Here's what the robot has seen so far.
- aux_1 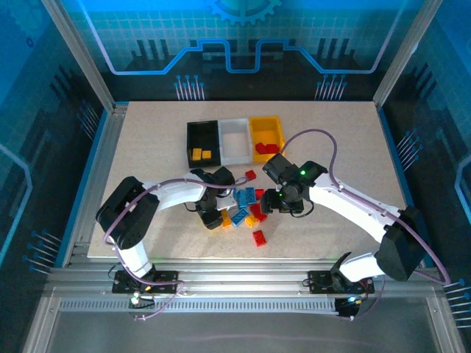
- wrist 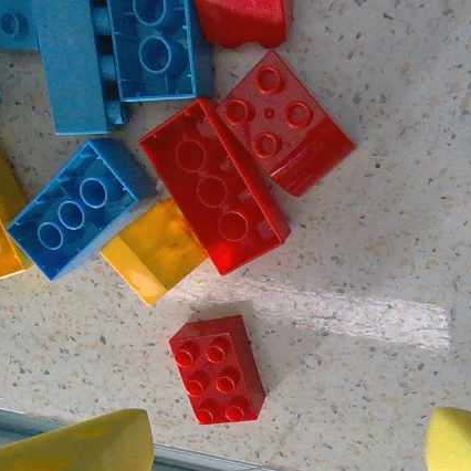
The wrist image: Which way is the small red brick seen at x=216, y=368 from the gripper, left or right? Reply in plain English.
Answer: That's left.
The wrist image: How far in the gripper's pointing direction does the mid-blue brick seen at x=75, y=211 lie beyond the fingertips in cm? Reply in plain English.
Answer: Roughly 12 centimetres ahead of the tips.
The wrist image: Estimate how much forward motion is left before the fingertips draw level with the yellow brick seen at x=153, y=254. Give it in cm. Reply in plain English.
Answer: 10 centimetres ahead.
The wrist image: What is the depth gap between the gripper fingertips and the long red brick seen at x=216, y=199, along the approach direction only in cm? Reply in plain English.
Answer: 10 centimetres forward.
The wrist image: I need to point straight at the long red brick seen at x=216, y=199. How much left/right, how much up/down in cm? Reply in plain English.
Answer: About 3 centimetres left and 2 centimetres up.
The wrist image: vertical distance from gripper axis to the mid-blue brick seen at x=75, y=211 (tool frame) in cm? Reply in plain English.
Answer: 1 centimetre up in the tool frame.
